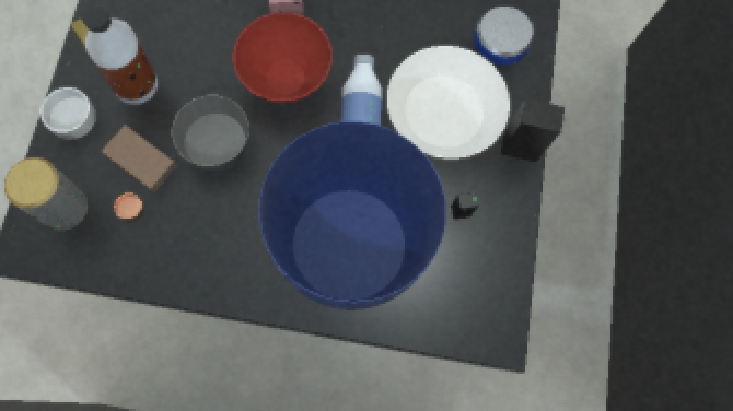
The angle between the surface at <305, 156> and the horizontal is 86 deg.
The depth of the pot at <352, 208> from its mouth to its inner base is 18.2 cm.
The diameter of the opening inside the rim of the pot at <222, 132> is 10.3 cm.
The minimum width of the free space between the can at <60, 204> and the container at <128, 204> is 4.0 cm.
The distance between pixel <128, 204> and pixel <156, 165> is 6.8 cm.
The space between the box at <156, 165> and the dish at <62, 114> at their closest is 4.4 cm.
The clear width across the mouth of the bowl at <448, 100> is 17.0 cm.
